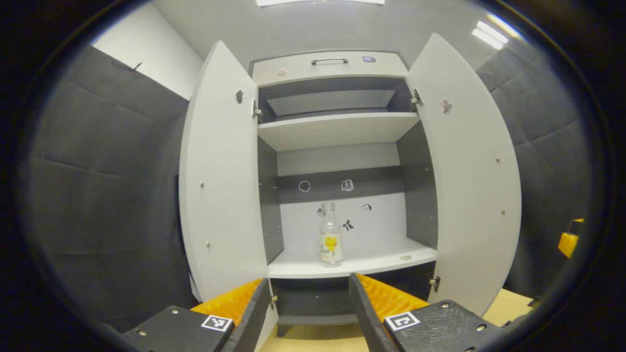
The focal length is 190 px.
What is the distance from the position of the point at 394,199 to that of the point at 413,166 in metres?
0.184

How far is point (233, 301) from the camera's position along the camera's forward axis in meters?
0.100

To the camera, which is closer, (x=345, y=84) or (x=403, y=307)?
(x=403, y=307)

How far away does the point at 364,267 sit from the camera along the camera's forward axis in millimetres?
437

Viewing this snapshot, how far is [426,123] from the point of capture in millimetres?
451

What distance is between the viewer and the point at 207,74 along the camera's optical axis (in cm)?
25.9

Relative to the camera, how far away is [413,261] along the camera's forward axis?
1.324 feet

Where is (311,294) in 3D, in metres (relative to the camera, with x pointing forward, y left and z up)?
(0.602, 0.003, -0.530)

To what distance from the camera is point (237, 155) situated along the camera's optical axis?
0.391 m

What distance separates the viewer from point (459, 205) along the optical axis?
13.09 inches

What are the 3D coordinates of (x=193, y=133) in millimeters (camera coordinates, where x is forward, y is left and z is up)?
(238, 181, 76)

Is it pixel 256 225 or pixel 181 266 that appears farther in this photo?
pixel 181 266

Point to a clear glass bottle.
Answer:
(330, 234)

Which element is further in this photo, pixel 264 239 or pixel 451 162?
pixel 264 239

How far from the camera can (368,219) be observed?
0.714 meters

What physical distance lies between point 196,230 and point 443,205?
1.793ft

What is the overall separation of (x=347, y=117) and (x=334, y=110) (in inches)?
11.54

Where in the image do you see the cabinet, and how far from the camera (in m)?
(337, 145), 0.759 m

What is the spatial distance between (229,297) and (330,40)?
8.771ft
